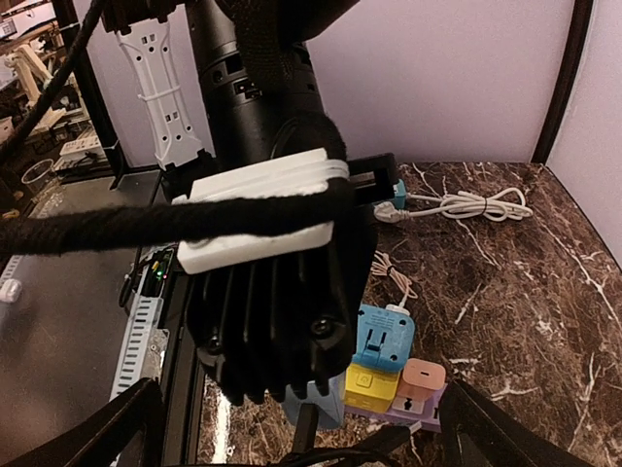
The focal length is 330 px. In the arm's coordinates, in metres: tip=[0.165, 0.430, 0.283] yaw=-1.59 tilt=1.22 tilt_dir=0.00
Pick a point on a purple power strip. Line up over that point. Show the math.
Purple power strip: at (398, 417)
Going straight down, the gripper lands at: (302, 403)
Error right in the picture: about 0.090 m
Error up in the picture: about 0.048 m (measured parallel to the ground, though from here the point appears below the landing spot)
Picture right, in the arm's axes = (cos(yaw), sin(yaw)) = (cos(-1.59), sin(-1.59)) = (-0.019, -1.000)
Picture up, in the arm's axes = (-sin(yaw), cos(yaw)) = (1.000, -0.019)
Move = error right * picture right + error up * picture up = 0.090 * (-0.019, -1.000) + 0.048 * (1.000, -0.019) = (0.046, -0.091) m
Goal = tip + move = (0.165, 0.430) + (0.046, -0.091) = (0.211, 0.339) m
Distance to move = sqrt(0.046^2 + (-0.091)^2) = 0.102 m
Lined up before moving (within 0.02 m)? 0.102 >= 0.02, so no
